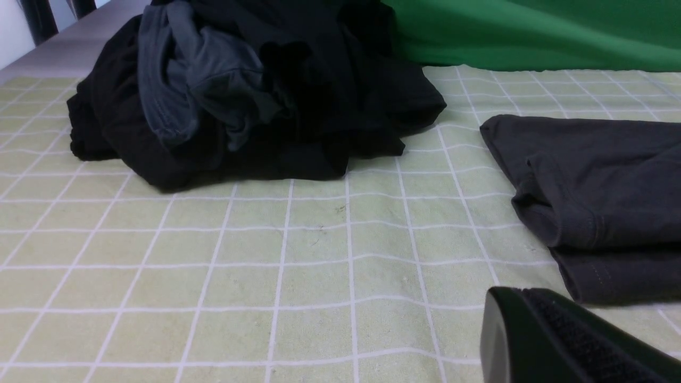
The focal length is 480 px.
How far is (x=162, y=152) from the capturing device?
0.382 meters

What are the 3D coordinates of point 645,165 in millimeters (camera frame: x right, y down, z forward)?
(222, -23, 353)

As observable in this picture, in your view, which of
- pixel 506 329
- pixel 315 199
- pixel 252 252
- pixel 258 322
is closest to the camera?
pixel 506 329

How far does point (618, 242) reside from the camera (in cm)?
29.8

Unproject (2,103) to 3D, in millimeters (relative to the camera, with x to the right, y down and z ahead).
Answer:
(-382, -106, 542)

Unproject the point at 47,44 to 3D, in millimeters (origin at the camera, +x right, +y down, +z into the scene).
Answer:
(-421, -218, 689)

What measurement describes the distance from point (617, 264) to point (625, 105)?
0.322 m

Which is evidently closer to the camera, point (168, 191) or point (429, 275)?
point (429, 275)

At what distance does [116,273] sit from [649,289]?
341 millimetres

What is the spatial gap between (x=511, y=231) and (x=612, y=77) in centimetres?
37.1

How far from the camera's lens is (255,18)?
1.167ft

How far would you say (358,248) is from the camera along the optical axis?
0.344 metres

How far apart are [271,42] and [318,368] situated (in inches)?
8.38

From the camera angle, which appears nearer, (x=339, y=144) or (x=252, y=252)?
(x=252, y=252)

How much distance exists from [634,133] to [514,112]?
117 millimetres

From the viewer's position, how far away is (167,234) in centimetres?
35.9

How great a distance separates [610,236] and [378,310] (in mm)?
149

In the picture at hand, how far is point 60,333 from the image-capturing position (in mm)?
285

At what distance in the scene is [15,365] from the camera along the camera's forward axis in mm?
266

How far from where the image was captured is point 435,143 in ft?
1.549

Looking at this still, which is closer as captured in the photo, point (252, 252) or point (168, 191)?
point (252, 252)

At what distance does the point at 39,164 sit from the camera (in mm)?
437

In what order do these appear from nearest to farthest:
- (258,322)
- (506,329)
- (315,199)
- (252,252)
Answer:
1. (506,329)
2. (258,322)
3. (252,252)
4. (315,199)
